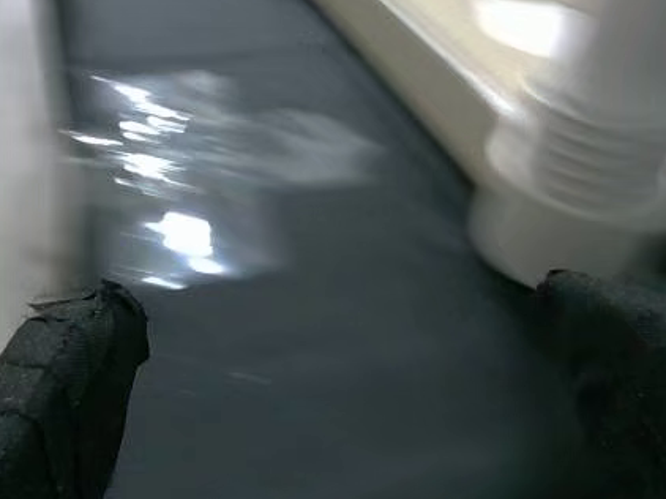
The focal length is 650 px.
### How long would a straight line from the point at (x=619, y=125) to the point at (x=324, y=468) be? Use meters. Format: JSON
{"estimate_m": 0.123}

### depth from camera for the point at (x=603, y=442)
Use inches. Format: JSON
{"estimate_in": 3.3}

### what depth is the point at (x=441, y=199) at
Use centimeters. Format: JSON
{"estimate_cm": 25.1}

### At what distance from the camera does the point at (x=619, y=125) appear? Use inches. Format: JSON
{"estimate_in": 7.1}

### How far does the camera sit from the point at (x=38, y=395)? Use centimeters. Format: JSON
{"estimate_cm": 6.8}

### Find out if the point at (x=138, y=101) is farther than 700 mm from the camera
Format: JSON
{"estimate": false}

